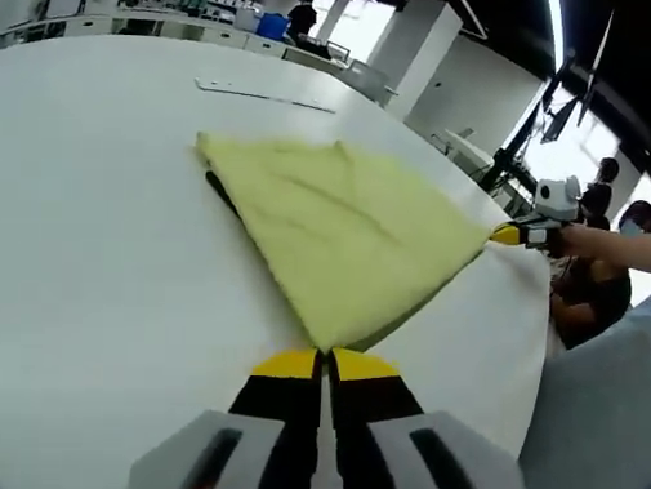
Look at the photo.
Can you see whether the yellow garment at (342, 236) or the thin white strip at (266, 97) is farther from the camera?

the thin white strip

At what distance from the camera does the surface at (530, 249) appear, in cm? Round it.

~54cm

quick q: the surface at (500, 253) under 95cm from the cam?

yes

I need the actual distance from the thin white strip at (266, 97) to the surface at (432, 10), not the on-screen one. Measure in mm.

~4589mm

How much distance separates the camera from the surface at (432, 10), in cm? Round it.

~285cm

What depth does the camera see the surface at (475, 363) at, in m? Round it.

~0.18m

